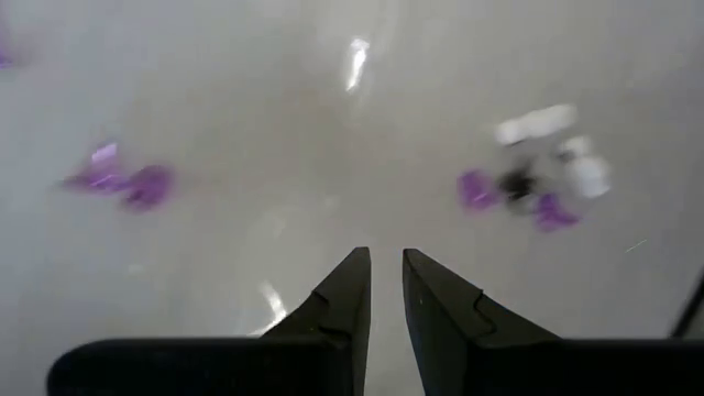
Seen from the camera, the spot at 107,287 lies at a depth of 17.4 centimetres.
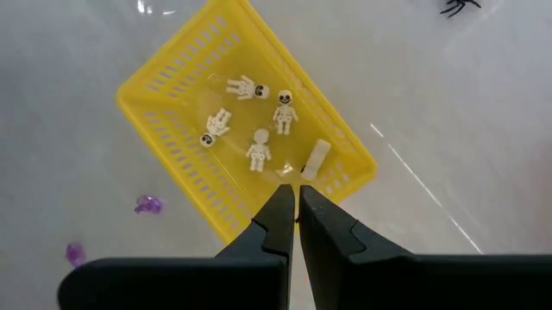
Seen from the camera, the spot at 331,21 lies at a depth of 22.1 centimetres.
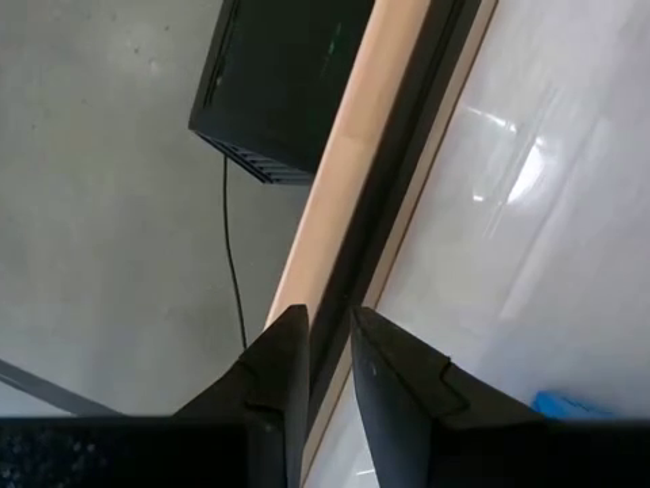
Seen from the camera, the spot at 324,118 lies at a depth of 51.5 centimetres.
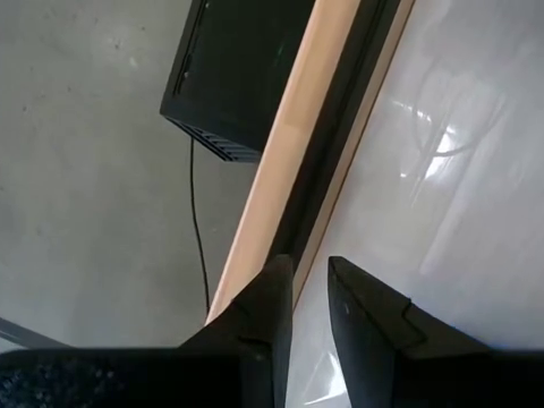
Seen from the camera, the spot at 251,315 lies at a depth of 6.8 centimetres.
